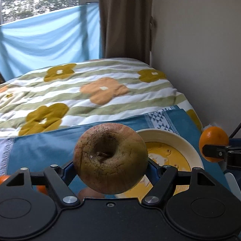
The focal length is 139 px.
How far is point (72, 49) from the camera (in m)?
1.29
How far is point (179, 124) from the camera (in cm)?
36.4
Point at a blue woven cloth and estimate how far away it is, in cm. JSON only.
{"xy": [43, 148], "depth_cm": 31.9}
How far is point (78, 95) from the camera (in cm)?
79.6
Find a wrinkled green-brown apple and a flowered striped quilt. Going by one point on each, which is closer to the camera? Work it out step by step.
Wrinkled green-brown apple: at (110, 158), depth ~ 11.0 cm
Flowered striped quilt: at (76, 93), depth ~ 81.2 cm
Depths: 11.0 < 81.2
Closer: wrinkled green-brown apple
